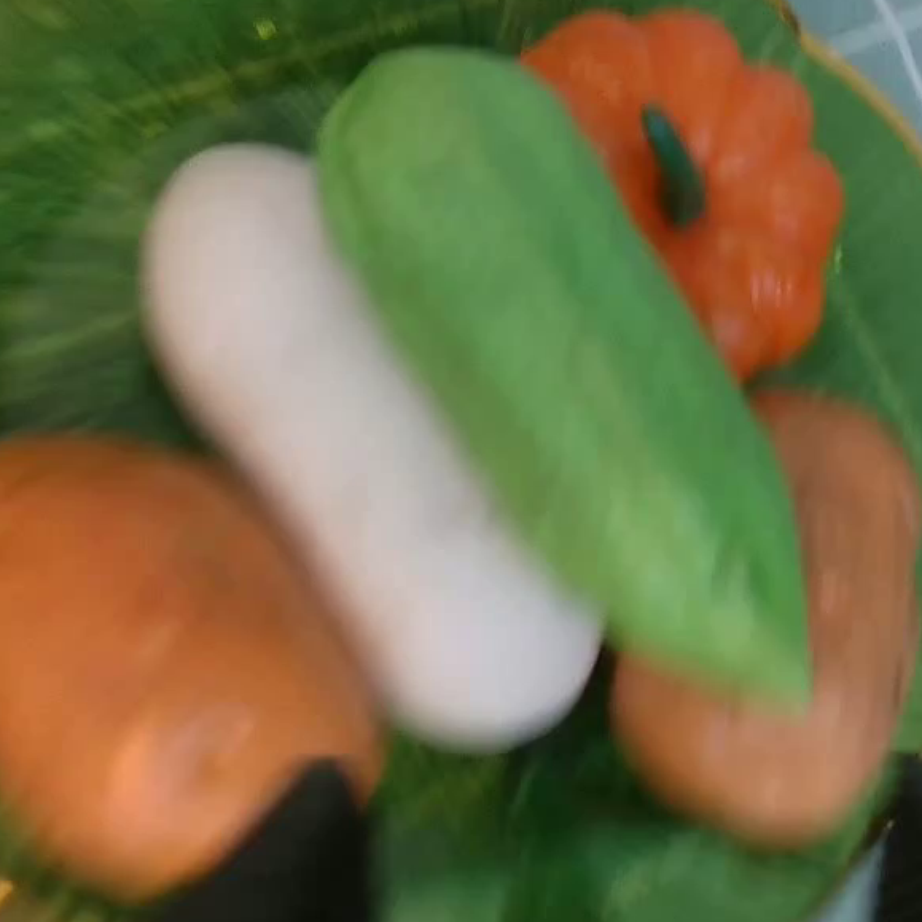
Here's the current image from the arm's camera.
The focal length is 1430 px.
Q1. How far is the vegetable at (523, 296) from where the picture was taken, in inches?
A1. 9 in, roughly.

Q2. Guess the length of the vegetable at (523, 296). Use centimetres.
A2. My estimate is 12 cm.

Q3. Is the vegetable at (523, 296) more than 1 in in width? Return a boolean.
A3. True

